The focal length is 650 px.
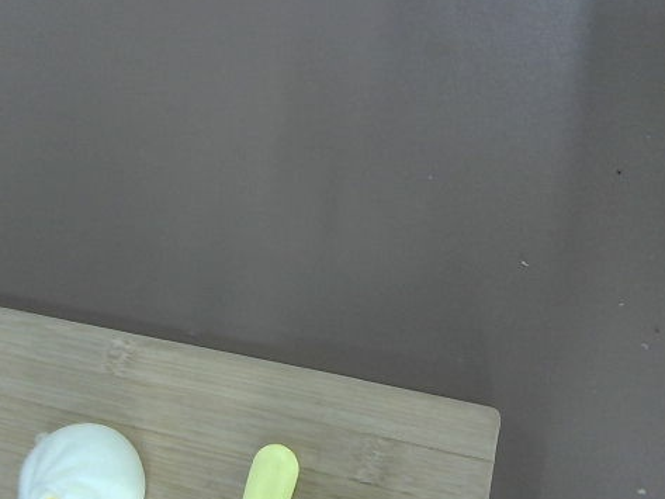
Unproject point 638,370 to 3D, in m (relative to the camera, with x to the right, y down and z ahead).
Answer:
(0.139, 0.055, 0.294)

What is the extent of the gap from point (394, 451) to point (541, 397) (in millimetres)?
73

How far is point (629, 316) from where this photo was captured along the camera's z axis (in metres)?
0.29

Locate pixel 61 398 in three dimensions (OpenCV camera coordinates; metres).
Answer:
(-0.138, 0.076, 0.339)

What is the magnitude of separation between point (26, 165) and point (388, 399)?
23.9 centimetres

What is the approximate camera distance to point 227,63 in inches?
13.44

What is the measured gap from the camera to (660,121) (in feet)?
0.96

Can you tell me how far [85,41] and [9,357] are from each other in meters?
0.17

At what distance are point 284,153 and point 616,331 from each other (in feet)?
0.59

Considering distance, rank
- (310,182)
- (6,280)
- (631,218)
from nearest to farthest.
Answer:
(631,218)
(310,182)
(6,280)

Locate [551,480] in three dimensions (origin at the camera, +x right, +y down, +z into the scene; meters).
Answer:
(0.101, 0.106, 0.302)

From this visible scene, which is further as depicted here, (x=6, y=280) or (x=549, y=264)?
(x=6, y=280)

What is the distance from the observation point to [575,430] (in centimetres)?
30.0

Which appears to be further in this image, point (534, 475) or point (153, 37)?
point (153, 37)

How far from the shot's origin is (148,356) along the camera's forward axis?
1.081 ft

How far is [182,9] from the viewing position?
1.141 feet

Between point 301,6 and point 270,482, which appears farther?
point 301,6

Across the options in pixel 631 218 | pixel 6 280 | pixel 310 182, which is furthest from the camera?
pixel 6 280

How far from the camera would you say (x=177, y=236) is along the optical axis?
0.35 m

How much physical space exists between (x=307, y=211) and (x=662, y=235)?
0.552 ft

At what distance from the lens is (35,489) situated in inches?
11.79

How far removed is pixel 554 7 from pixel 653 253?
0.12 m

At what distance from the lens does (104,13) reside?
0.36 metres
